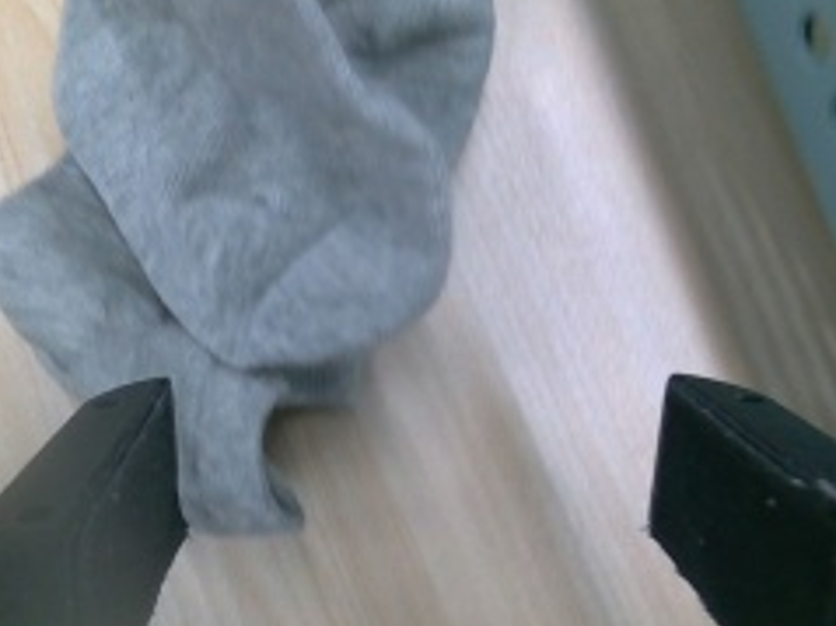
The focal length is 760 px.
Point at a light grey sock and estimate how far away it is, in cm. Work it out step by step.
Location: (271, 82)
Opposite edges: (82, 164), (449, 164)
Size in the image = 449 - 82 = 367 px
Actual size: about 7.3 cm
Depth = focal length * actual size / size in the image = 760 * 7.3 / 367 = 15.1 cm
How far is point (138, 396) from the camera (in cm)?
9.5
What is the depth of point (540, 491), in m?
0.16
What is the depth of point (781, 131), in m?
0.16
